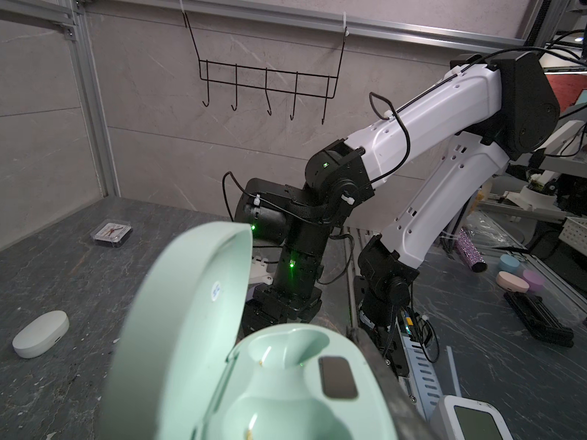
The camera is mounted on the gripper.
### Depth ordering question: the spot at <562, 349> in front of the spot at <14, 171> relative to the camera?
yes

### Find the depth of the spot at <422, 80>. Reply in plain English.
55.1 centimeters, roughly.

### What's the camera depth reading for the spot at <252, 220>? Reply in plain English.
Roughly 28.7 centimeters from the viewpoint.

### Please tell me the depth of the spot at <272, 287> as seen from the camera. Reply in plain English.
Around 33.7 centimeters.

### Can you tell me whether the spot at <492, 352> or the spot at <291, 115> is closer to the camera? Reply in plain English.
The nearer one is the spot at <492, 352>.

